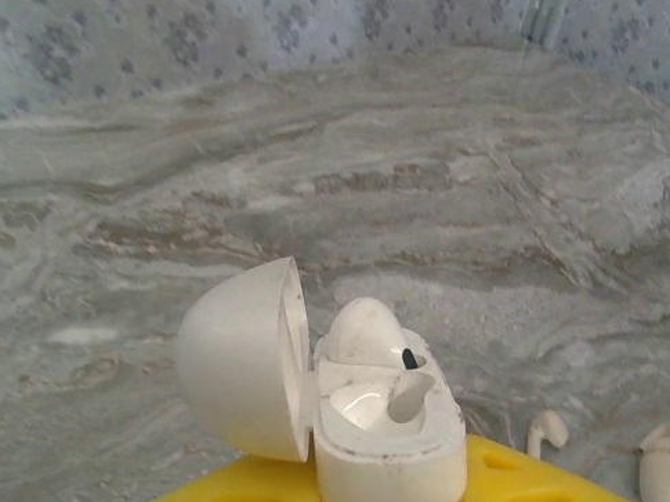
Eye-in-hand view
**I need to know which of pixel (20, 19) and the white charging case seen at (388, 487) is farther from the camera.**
Pixel (20, 19)

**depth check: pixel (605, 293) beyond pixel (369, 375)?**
Yes

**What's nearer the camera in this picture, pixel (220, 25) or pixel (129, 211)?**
Pixel (129, 211)

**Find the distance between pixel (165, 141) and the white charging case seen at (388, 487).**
43.0 cm

